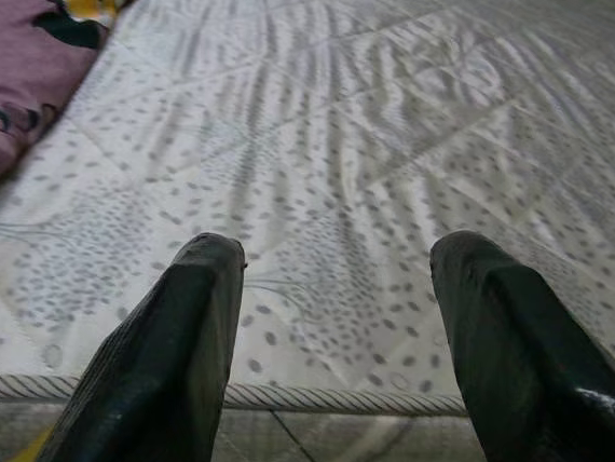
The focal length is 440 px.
**Question:** From where this photo was taken, how far away is the point at (13,24) in cm? A rough figure will do.
**Answer:** 35

**Question:** Relative to the camera, is the point at (435,279) nearer than the point at (204,80)?
**Answer:** yes

**Question:** Distance of the point at (123,100) from the lens in cm? A rough figure will do.
**Answer:** 36

**Question:** What's the straight distance from the point at (378,107) over to the point at (13,24) in cm? A rough figure will do.
**Answer:** 32

